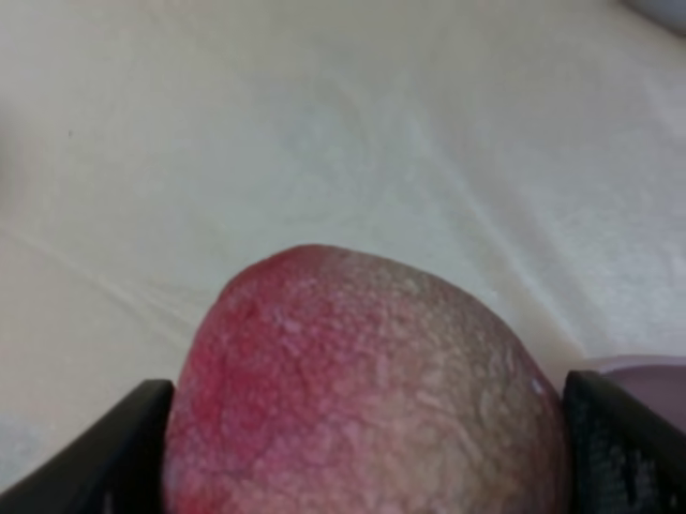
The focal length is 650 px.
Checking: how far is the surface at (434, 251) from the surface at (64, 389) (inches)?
6.7 in.
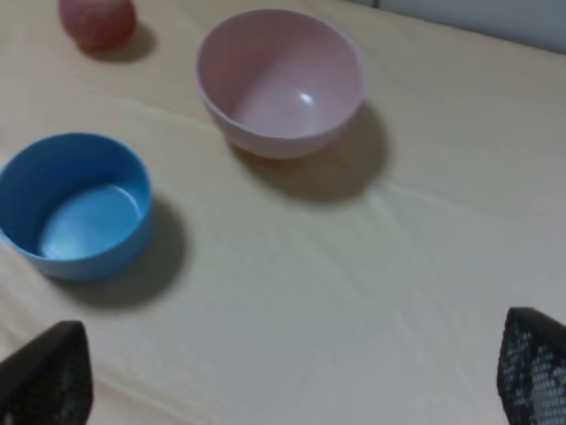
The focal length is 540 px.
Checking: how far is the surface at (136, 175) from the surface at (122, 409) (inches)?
7.1 in.
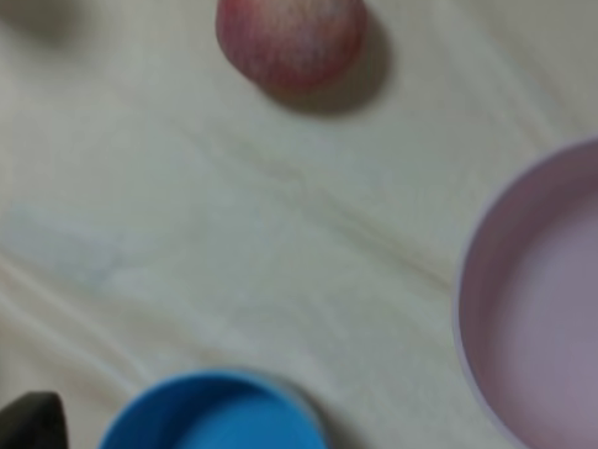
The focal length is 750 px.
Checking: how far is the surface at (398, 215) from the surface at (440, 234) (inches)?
0.9 in.
